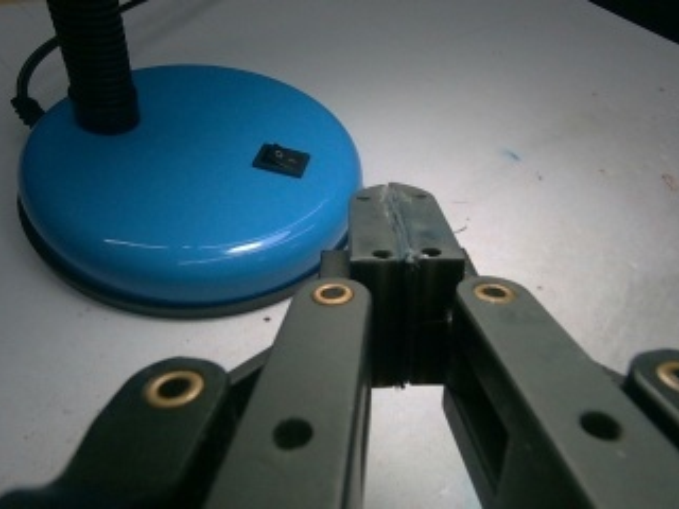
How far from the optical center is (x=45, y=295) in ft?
0.560

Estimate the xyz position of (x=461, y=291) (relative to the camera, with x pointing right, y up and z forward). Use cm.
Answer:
(2.1, -0.6, 7.8)

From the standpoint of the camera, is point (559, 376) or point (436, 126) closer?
point (559, 376)

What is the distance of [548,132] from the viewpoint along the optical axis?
11.62 inches

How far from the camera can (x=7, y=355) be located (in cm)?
15.5

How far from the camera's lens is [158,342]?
16.5 centimetres

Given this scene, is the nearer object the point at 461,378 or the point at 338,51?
the point at 461,378

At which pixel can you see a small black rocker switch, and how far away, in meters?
[281,160], 0.197 meters

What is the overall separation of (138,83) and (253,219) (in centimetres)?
10.0

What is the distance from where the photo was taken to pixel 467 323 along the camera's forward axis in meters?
0.073

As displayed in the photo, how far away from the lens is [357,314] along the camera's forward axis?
2.85 inches

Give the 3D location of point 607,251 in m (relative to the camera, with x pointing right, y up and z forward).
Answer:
(0.138, 0.002, 0.230)

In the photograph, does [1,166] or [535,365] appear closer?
[535,365]

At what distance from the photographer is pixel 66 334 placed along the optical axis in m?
0.163

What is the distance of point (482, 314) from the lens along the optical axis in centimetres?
7.1

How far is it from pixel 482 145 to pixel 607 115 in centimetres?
12.2

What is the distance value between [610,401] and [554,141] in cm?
27.4

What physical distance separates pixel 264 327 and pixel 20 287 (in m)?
0.089
